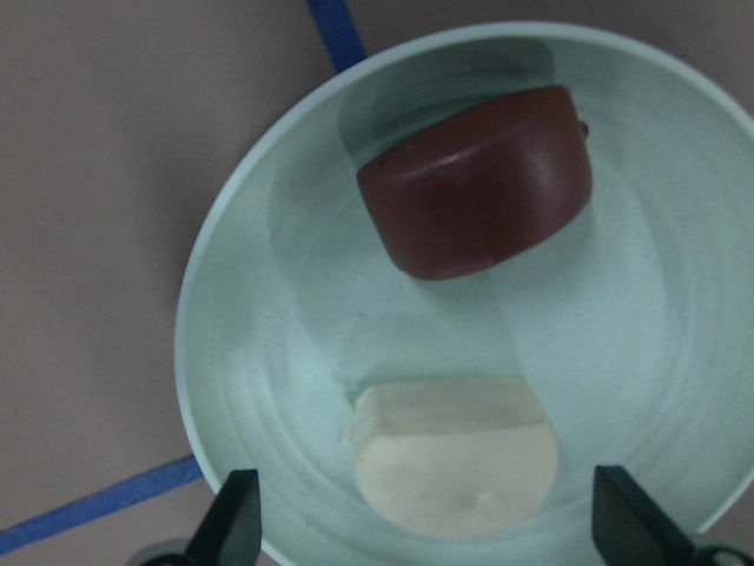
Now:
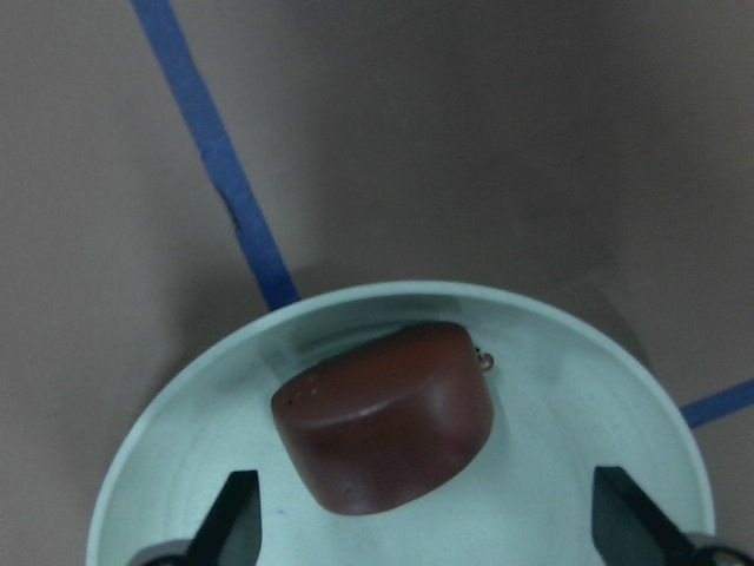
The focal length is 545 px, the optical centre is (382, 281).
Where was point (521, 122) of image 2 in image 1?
out of view
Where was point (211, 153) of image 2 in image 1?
out of view
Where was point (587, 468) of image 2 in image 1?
[675, 264]
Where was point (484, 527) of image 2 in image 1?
[566, 330]
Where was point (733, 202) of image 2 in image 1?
out of view
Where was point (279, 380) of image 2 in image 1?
[360, 165]
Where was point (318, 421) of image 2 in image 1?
[414, 173]
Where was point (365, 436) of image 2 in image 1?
[465, 185]
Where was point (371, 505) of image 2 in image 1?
[469, 263]
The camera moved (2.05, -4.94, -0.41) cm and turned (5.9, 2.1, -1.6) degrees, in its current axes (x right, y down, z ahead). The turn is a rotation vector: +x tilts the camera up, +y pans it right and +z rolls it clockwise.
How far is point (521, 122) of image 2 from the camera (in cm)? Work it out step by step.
In image 1: out of view, so can't triangulate
Depth ≈ 16.8 cm
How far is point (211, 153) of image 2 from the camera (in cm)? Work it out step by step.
In image 1: out of view, so can't triangulate
Depth ≈ 16.3 cm
